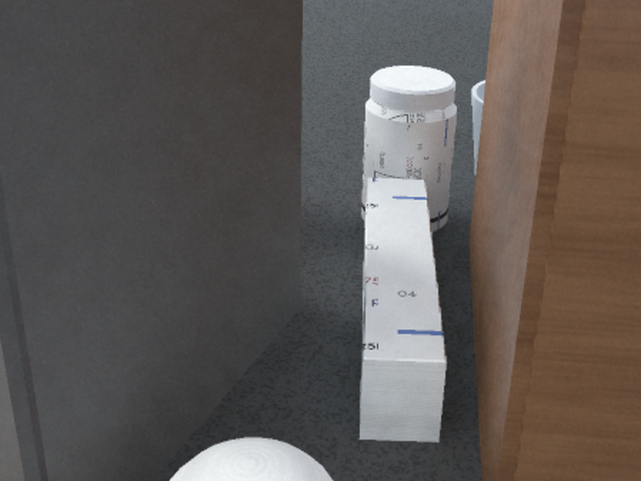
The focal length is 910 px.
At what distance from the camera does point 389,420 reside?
1.419 ft

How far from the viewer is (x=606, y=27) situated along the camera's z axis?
265mm

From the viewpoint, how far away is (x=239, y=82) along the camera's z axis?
0.41 meters

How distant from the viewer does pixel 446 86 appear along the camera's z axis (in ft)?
1.91

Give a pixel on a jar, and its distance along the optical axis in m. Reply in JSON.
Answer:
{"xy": [411, 133], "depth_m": 0.581}

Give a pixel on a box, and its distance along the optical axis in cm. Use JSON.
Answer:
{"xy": [400, 317], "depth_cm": 44.7}

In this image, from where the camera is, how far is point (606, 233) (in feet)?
0.97

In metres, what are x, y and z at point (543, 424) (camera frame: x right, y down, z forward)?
(0.082, 0.068, 0.335)

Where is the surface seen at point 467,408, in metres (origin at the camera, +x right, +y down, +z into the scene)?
(0.075, 0.085, 0.461)

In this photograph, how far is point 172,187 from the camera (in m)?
0.38

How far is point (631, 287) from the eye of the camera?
0.998 ft

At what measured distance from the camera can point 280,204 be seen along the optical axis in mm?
485
